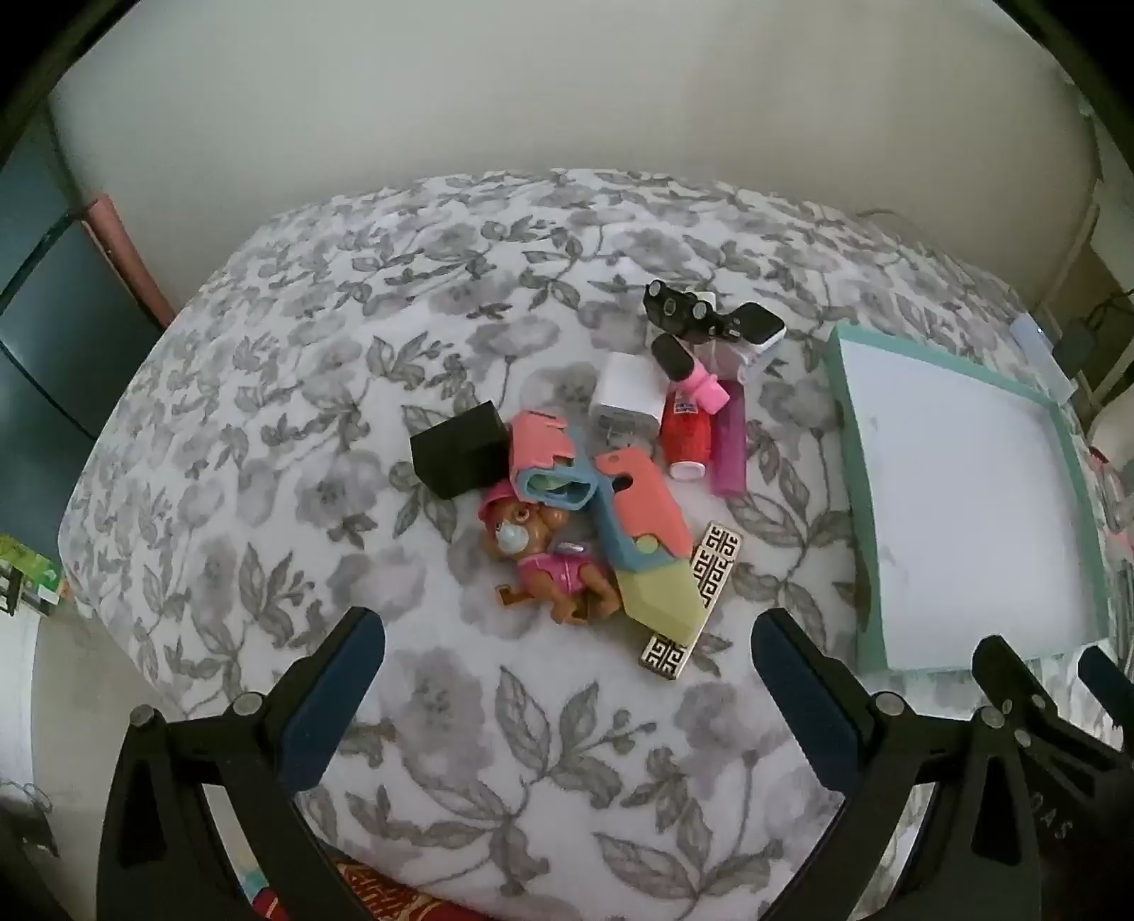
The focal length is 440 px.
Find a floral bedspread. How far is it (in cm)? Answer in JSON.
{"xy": [517, 772], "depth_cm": 17.8}
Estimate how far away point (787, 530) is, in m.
0.222
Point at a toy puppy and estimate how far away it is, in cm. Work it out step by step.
Position in the image: (517, 529)
Opposite edges: (487, 492), (610, 614)
Apparent size = √((610 − 487)² + (614 − 492)²) = 173 px
Real size ≈ 8.2 cm
Depth = focal length × real size ÷ apparent size = 440 × 8.2 ÷ 173 = 20.9 cm
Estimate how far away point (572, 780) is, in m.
0.174
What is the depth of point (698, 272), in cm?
32.8
